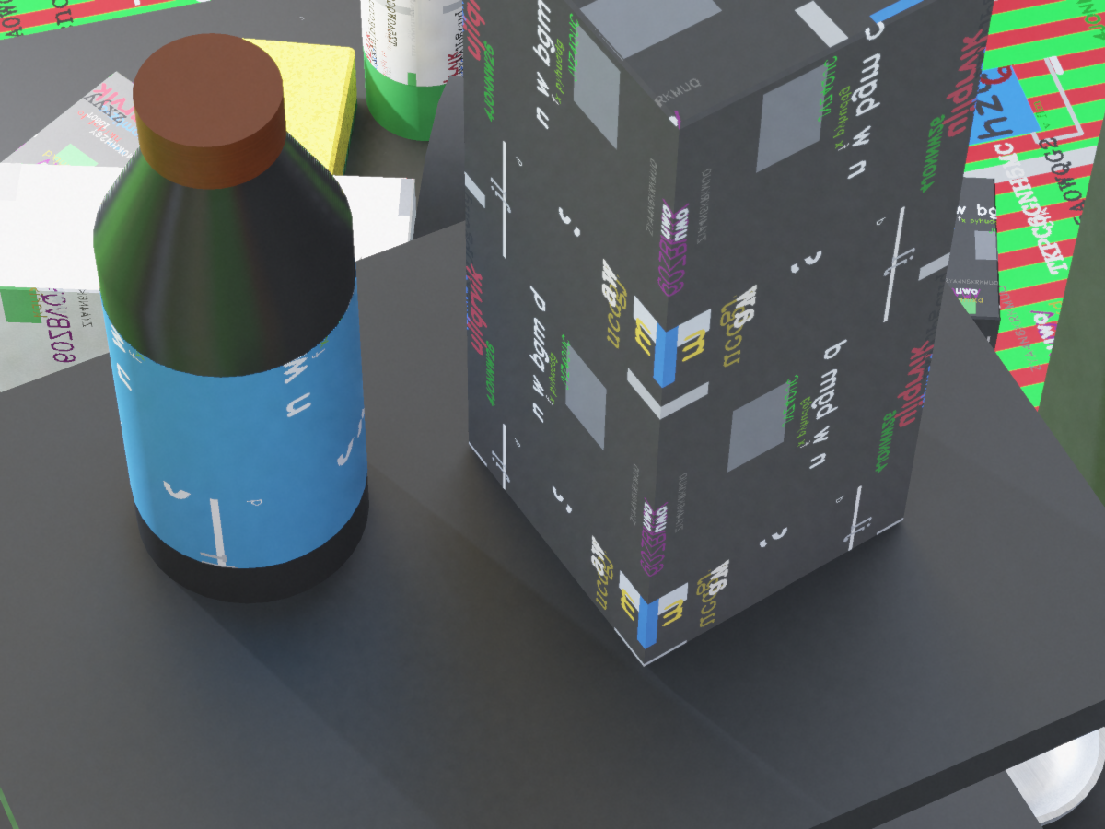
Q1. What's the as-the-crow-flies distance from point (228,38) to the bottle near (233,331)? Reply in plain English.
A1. The distance of point (228,38) from the bottle near (233,331) is about 6.0 centimeters.

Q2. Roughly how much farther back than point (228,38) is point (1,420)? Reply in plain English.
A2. The depth of point (1,420) exceeds that of point (228,38) by 12.5 centimeters.

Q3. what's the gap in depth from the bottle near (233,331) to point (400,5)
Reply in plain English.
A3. The difference in camera distance, point (400,5) minus the bottle near (233,331), is 85.5 centimeters.

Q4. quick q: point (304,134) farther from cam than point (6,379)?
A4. yep

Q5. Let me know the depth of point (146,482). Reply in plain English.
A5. The camera sees point (146,482) at a depth of 74.2 centimeters.

